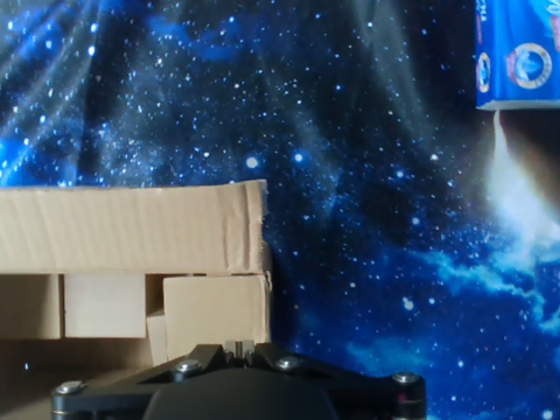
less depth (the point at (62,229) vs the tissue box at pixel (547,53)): the point at (62,229)
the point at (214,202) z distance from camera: 267 mm
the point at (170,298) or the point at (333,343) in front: the point at (170,298)
